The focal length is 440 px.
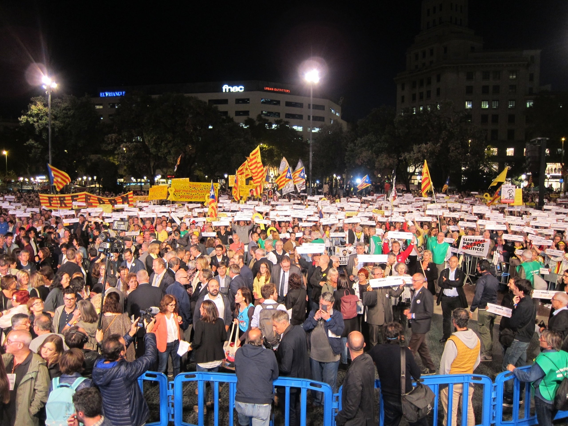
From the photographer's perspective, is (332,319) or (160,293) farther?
(160,293)

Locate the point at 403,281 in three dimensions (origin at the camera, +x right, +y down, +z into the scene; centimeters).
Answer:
(204, 116, 742)

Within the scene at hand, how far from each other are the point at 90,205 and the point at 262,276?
14.1m

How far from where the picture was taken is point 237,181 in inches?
807

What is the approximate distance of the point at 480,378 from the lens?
16.2 feet

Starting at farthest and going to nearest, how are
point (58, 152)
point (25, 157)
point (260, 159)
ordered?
1. point (25, 157)
2. point (58, 152)
3. point (260, 159)

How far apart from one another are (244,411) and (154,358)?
1079 millimetres

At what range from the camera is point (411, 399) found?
172 inches

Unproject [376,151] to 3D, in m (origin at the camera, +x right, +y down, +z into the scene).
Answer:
(8.68, -5.81, 40.94)

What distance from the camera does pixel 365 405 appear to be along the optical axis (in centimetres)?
441

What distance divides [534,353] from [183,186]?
1648 cm

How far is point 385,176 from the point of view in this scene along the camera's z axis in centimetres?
4112

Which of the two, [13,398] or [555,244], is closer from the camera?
[13,398]

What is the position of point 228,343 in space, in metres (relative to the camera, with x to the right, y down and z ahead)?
(-0.75, 1.76, 5.88)

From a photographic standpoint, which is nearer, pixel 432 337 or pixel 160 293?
pixel 160 293

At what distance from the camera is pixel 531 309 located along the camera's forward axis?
19.9 ft

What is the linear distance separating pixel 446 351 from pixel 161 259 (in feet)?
16.1

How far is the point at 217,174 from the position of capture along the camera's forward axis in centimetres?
5362

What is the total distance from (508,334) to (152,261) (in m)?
6.85

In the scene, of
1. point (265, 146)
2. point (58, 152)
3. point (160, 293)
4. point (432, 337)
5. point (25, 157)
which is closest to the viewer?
point (160, 293)

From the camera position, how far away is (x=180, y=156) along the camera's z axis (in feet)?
126

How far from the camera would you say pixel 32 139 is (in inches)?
1620

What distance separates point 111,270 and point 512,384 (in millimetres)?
7163
